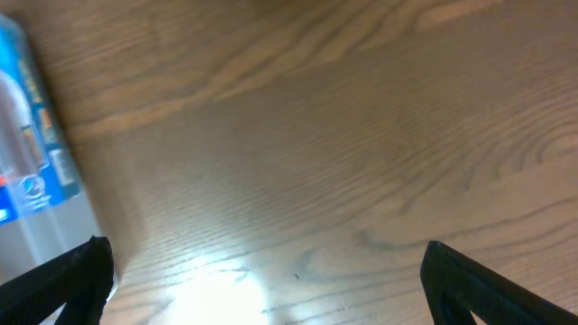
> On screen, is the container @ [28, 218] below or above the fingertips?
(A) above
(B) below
(A)
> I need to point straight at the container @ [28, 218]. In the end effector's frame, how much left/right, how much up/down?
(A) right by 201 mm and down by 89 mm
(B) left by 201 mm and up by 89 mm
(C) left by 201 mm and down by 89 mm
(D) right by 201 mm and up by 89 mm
(C)
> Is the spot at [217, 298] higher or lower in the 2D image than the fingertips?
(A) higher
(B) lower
(B)
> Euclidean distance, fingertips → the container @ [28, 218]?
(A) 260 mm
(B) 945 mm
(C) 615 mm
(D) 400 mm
(A)
